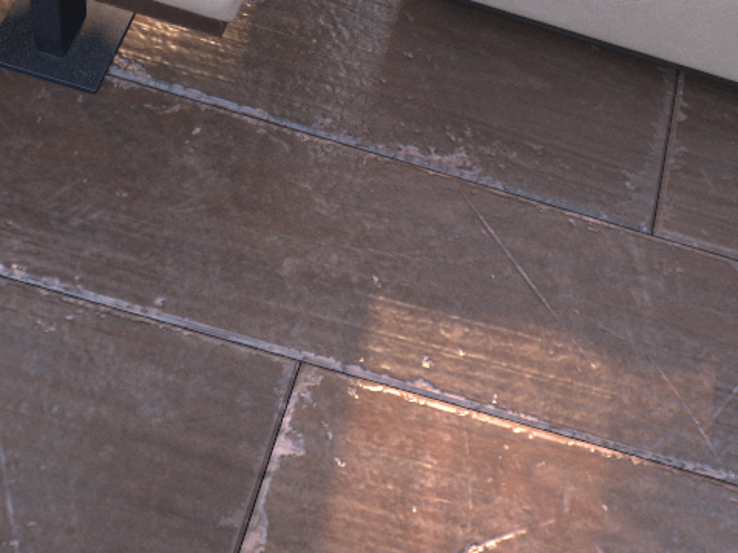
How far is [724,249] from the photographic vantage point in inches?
72.2

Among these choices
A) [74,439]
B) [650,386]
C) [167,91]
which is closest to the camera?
[74,439]

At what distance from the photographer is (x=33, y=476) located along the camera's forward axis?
1572mm

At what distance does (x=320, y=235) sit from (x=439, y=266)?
0.52 feet

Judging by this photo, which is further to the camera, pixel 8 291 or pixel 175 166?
pixel 175 166

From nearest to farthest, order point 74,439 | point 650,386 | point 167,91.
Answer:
1. point 74,439
2. point 650,386
3. point 167,91

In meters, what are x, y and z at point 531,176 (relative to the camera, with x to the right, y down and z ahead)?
(0.22, -0.14, 1.85)

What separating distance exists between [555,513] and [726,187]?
0.56 m

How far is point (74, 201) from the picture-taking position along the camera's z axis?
5.71 ft

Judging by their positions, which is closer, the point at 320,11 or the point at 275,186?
the point at 275,186

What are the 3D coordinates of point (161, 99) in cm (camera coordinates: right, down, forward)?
(-27, -23, 183)

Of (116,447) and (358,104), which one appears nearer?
(116,447)

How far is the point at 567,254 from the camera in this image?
1.80 metres

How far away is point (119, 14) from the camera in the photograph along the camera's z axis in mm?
1876

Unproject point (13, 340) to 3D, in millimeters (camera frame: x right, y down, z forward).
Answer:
(-407, 71, 1644)

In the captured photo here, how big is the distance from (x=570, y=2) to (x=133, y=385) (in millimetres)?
776

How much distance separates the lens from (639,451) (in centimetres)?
168

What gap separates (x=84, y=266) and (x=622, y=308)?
68 centimetres

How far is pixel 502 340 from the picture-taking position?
1.72 meters

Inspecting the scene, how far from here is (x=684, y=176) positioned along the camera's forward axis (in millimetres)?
1884

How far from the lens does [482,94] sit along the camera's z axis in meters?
1.91

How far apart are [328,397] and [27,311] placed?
0.37 meters

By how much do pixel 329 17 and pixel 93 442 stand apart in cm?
69
